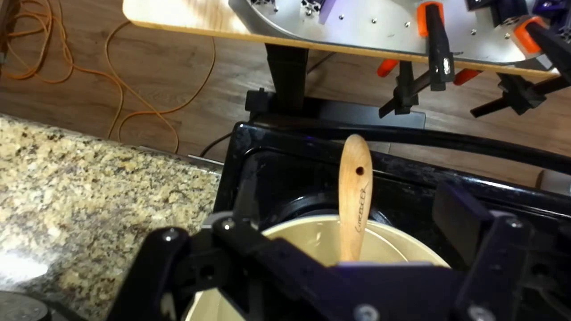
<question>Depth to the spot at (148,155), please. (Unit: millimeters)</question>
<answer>436 mm</answer>
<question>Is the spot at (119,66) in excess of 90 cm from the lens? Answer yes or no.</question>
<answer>yes</answer>
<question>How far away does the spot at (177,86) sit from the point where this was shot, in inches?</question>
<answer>50.8 in</answer>
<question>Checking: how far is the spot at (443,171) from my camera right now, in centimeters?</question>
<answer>36.7 cm</answer>
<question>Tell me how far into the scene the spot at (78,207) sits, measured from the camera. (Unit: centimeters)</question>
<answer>43.4 cm</answer>
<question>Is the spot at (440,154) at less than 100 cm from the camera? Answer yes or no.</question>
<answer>no</answer>
